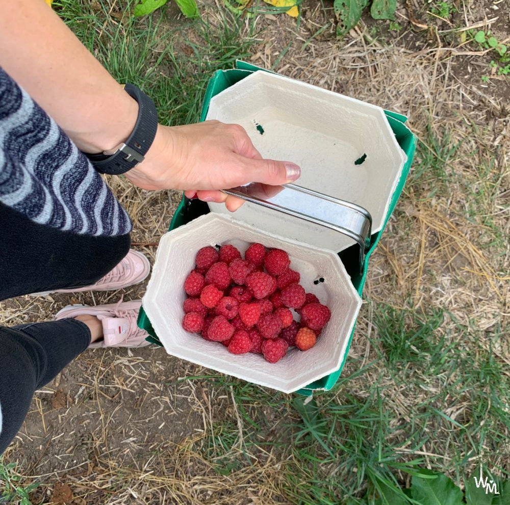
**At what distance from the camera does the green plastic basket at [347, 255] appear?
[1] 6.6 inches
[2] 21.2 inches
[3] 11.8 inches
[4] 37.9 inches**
[2] 21.2 inches

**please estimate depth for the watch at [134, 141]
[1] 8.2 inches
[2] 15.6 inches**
[2] 15.6 inches

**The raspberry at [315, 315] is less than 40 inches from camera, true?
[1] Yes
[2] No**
[1] Yes

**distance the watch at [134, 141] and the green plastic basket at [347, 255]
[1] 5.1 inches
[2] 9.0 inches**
[2] 9.0 inches

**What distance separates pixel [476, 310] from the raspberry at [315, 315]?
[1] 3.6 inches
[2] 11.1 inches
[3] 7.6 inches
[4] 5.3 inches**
[3] 7.6 inches

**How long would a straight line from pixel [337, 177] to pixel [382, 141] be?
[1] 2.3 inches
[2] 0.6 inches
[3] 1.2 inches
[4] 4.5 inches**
[1] 2.3 inches

